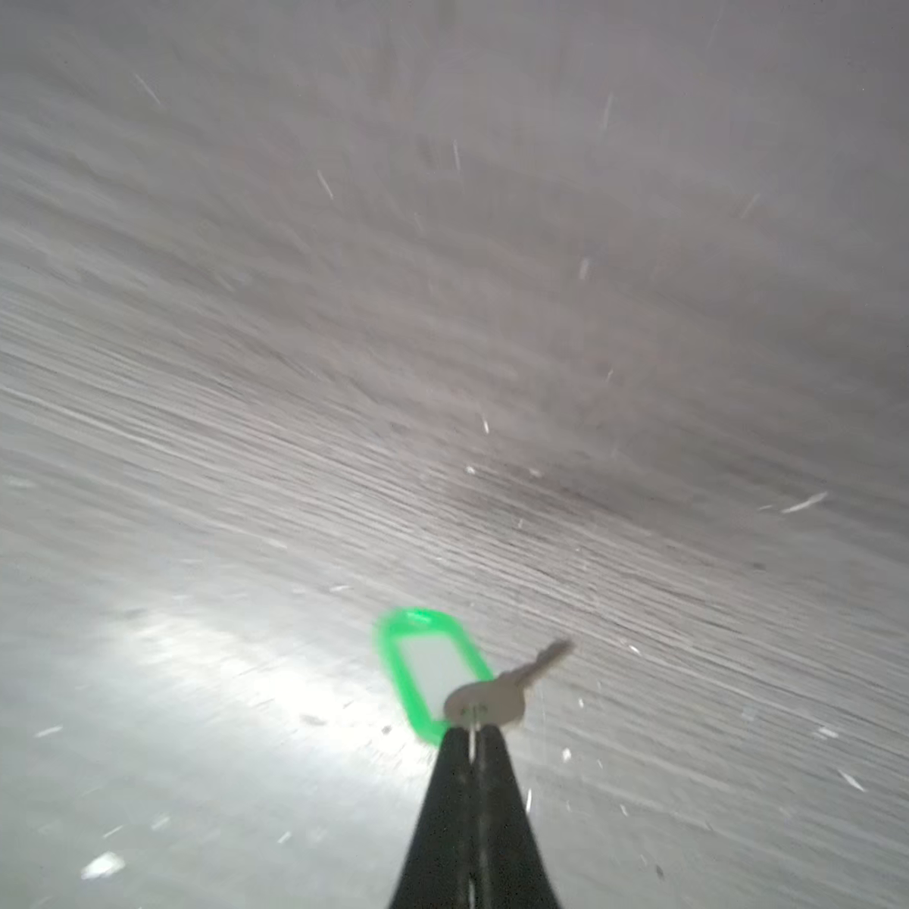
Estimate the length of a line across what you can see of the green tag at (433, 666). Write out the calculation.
Real size ~ 3.1 cm
Opposite edges: (396, 691), (471, 641)
Size in the image = sqrt((471 - 396)**2 + (691 - 641)**2) = 90 px
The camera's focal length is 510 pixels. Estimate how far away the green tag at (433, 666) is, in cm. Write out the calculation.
Depth = focal length * real size / size in the image = 510 * 3.1 / 90 = 17.6 cm
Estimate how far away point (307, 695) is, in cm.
17.8
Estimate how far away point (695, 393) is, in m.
0.17
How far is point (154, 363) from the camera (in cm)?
17.4
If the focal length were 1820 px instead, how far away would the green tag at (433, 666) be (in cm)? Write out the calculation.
Depth = focal length * real size / size in the image = 1820 * 3.1 / 90 = 62.7 cm
